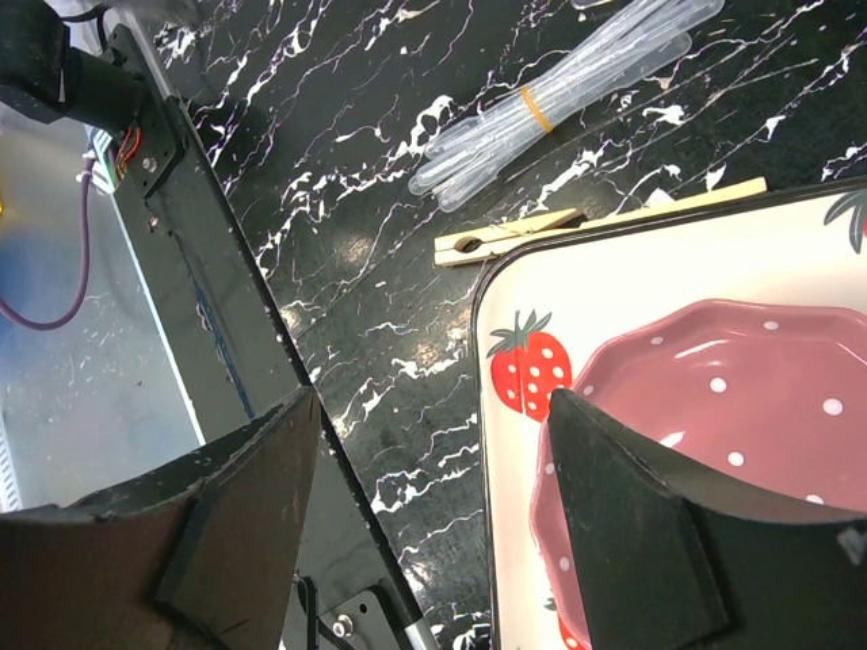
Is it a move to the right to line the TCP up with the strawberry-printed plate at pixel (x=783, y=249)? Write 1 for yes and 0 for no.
1
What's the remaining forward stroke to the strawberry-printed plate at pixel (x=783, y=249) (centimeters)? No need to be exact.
Approximately 10 cm.
